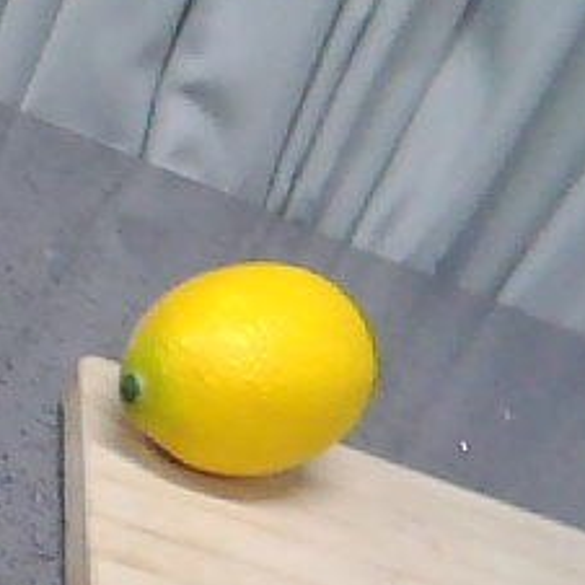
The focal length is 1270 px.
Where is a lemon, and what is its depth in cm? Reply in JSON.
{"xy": [247, 379], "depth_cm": 36.9}
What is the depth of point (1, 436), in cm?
40.1
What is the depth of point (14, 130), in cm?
68.2
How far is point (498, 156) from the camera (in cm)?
76.9
